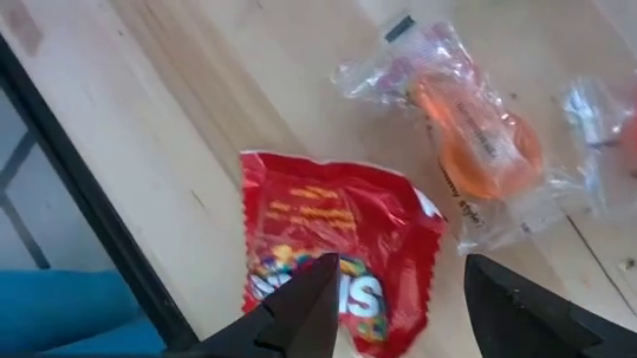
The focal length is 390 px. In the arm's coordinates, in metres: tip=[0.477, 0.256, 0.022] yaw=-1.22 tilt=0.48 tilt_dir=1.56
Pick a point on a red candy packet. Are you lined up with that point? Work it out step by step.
Red candy packet: at (376, 242)
Going straight down, the gripper lands at: (414, 274)
Error right in the image ≈ -0.012 m
Error up in the image ≈ 0.009 m
Image right, in the arm's axes = (cos(yaw), sin(yaw)) = (cos(-1.22), sin(-1.22)) = (0.344, -0.939)
Image up, in the arm's axes = (-sin(yaw), cos(yaw)) = (0.939, 0.344)
Move = error right × image right + error up × image up = -0.012 × (0.344, -0.939) + 0.009 × (0.939, 0.344) = (0.004, 0.014) m
Goal = tip + move = (0.477, 0.256) + (0.004, 0.014) = (0.481, 0.270) m
Distance to move = √(0.004² + 0.014²) = 0.015 m
Lined up (within 0.02 m)? 0.015 < 0.02, so yes
